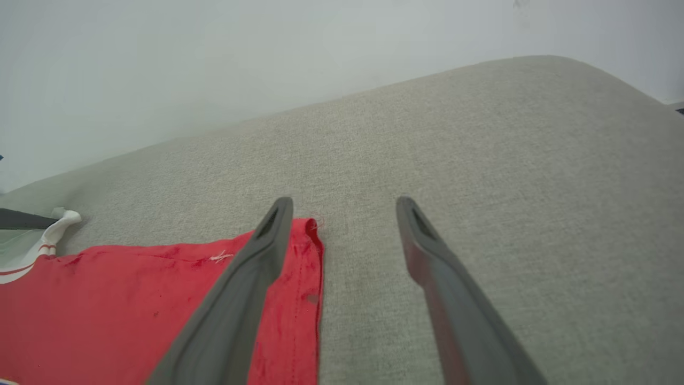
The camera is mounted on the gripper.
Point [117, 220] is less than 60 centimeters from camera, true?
Yes.

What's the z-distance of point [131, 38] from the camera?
44.7 centimeters.

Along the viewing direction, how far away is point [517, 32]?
46.6 centimeters.

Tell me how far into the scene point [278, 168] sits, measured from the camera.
26.0 centimeters.

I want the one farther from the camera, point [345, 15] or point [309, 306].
Point [345, 15].

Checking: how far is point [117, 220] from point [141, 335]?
15.8 centimeters.

